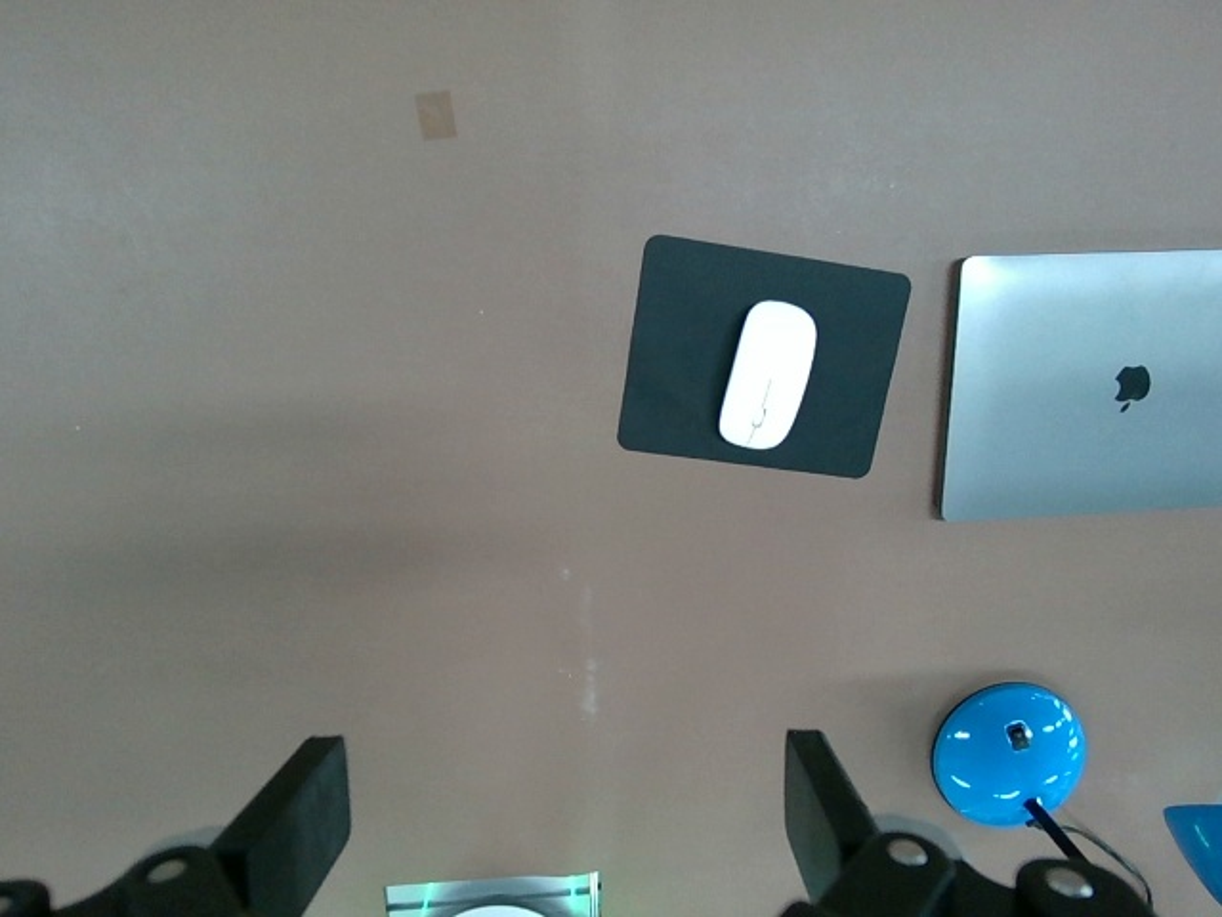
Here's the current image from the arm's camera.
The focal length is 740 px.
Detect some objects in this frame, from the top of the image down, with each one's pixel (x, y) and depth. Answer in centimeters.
- black mouse pad: [694, 297]; 55.1 cm
- white computer mouse: [770, 373]; 55.5 cm
- silver laptop: [1081, 383]; 58.7 cm
- blue desk lamp: [1009, 755]; 65.2 cm

